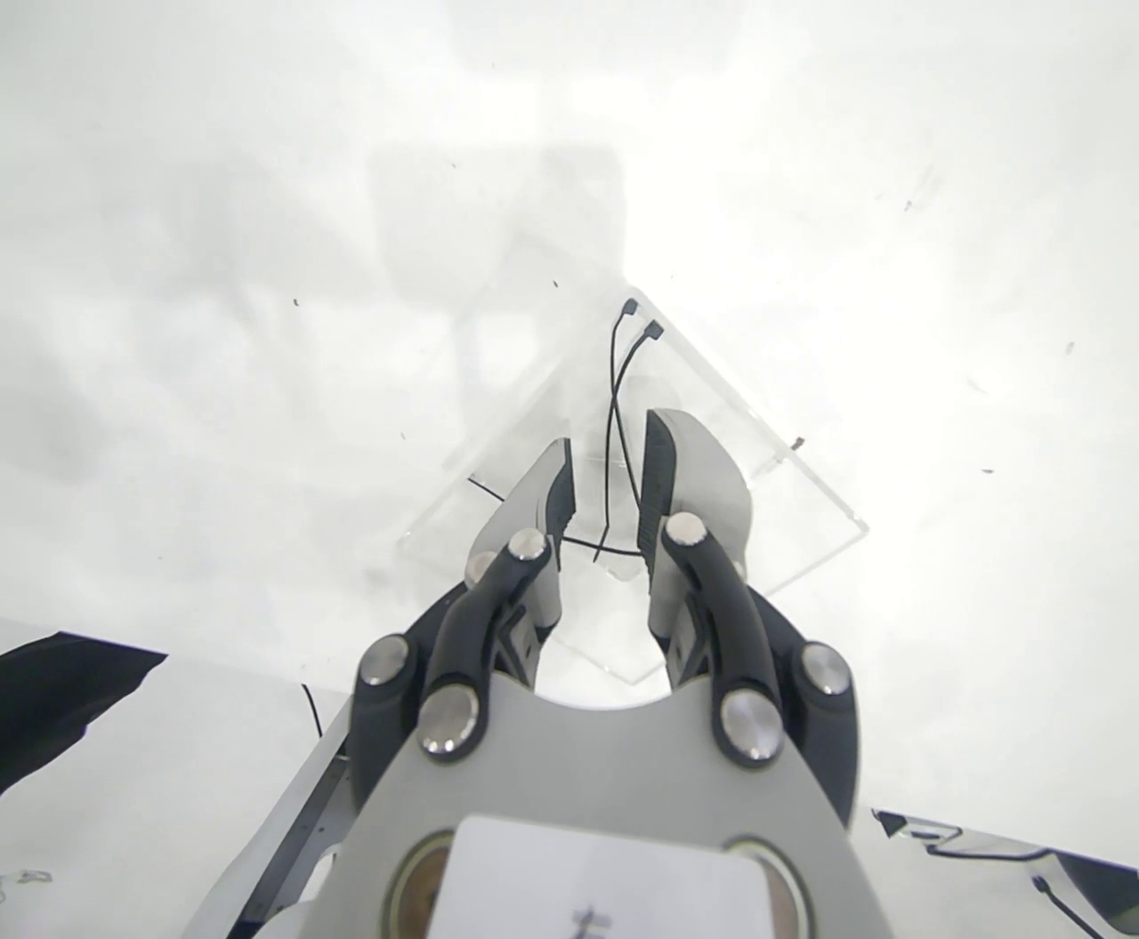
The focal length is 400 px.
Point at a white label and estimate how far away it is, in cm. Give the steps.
Location: (516, 878)
Endpoints: (444, 877), (764, 877)
Size in the image = 764 - 444 = 320 px
Physical size ≈ 3.7 cm
Depth = focal length · physical size / size in the image = 400 · 3.7 / 320 = 4.6 cm
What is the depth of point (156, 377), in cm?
13.0
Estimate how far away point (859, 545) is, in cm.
16.5
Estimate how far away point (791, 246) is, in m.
0.12
